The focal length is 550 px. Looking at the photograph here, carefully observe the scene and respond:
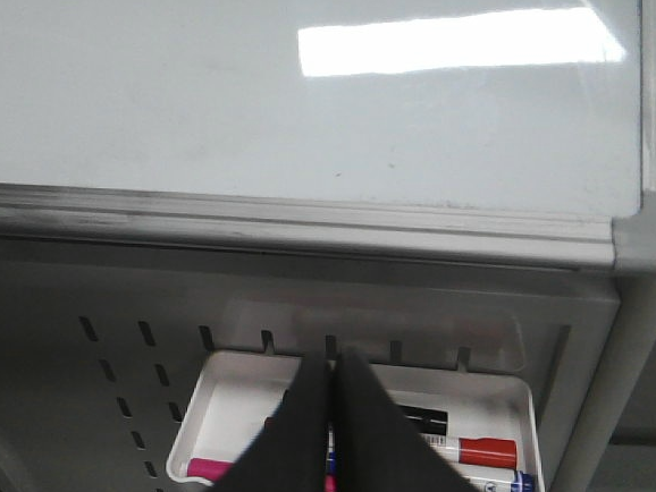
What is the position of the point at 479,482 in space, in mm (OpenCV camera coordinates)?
(82, 128, 302)

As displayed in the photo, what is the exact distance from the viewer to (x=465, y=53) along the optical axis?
0.761 feet

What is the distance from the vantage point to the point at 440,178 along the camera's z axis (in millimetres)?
227

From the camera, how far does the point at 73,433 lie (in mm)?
448

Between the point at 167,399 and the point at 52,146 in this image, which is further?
the point at 167,399

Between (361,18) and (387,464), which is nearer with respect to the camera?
(387,464)

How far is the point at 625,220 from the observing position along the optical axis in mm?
215

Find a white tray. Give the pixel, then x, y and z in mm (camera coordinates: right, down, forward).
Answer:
(524, 410), at (115, 96, 325)

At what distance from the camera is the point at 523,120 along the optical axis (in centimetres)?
22.5

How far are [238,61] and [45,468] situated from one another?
420mm

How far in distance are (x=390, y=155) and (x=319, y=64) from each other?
0.169ft

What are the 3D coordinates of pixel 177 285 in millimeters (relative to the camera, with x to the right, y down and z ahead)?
(-88, 23, 329)

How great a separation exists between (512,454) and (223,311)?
0.184 meters

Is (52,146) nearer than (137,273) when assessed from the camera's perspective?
Yes

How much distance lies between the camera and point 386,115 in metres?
0.233

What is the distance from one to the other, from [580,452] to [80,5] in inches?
14.08

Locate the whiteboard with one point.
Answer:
(195, 103)

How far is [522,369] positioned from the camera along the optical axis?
0.329 m

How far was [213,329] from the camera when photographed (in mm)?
352
